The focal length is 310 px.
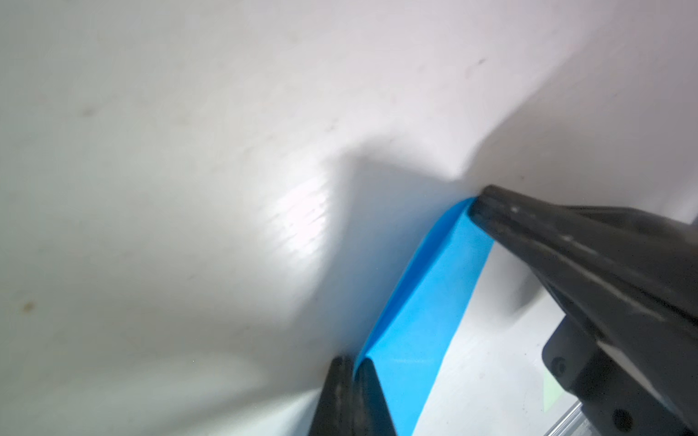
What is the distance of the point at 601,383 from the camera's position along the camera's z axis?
136mm

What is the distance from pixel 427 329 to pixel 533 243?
0.146 feet

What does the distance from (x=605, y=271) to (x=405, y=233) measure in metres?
0.052

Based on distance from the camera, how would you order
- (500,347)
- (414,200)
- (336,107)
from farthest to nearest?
(500,347) > (414,200) > (336,107)

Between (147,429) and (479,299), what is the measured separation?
11.0 centimetres

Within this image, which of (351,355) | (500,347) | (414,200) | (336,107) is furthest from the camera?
(500,347)

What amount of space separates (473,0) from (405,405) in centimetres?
12.9

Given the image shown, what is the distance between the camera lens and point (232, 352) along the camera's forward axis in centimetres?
7.6

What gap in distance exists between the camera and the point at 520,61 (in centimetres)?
7.2

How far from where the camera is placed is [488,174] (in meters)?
0.088

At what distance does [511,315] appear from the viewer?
0.471 feet

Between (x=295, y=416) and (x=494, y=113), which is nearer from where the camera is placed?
(x=494, y=113)

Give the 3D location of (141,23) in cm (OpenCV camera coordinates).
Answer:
(-2.8, -2.4, 4.0)

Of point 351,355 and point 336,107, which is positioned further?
point 351,355

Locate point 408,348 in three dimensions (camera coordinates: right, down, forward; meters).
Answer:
(0.021, 0.041, 0.107)

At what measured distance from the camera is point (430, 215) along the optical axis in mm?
85

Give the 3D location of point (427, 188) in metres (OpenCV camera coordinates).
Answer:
(0.020, -0.007, 0.079)

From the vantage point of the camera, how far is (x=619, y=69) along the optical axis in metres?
0.093

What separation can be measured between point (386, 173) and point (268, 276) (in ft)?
0.113

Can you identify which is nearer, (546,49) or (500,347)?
(546,49)

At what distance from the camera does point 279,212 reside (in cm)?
6.3

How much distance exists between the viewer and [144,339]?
2.51 inches

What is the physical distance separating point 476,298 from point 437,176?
0.063m
